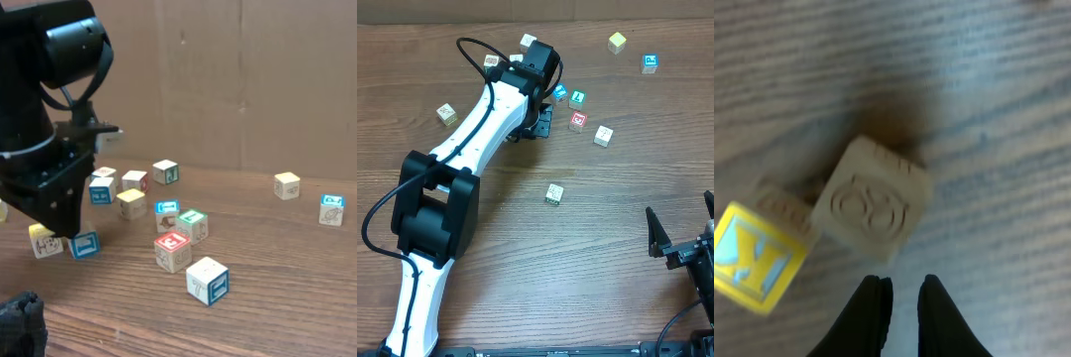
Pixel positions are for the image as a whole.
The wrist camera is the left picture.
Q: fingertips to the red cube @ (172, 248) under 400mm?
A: yes
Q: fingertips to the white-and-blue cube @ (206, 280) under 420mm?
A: yes
